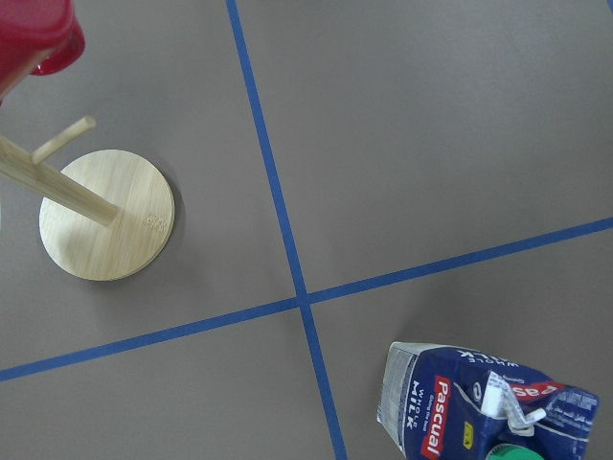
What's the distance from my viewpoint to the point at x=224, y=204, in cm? 43.6cm
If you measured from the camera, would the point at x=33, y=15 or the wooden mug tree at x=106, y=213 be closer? The point at x=33, y=15
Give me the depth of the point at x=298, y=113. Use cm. 45.4cm
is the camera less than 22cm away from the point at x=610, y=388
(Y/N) N
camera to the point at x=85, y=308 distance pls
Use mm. 419mm
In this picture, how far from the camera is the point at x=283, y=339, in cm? 41.1cm
